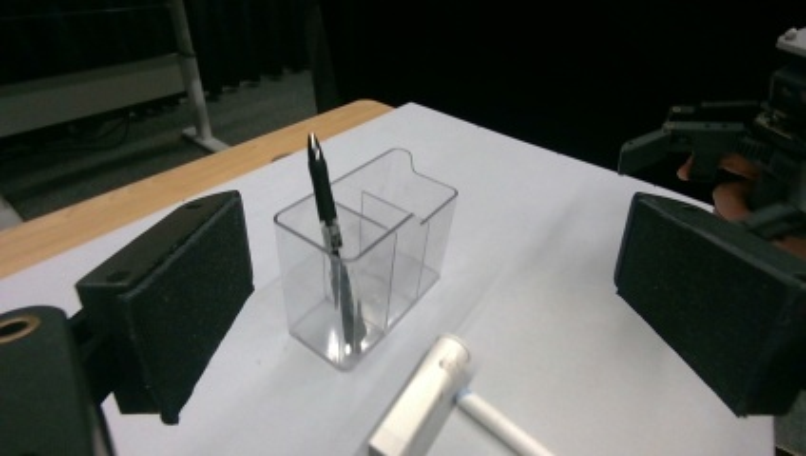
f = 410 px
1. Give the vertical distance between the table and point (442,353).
Approx. 24 mm.
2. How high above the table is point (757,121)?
Approx. 158 mm.
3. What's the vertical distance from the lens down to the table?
Approx. 248 mm.
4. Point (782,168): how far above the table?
Approx. 142 mm.
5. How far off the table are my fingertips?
Approx. 180 mm.
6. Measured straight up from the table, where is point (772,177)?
Approx. 134 mm.
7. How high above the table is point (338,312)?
Approx. 56 mm.
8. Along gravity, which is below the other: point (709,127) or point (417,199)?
Point (417,199).
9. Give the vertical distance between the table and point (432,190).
Approx. 79 mm.
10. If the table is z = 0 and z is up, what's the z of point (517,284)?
Approx. 0 mm.
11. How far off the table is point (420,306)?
Approx. 0 mm.
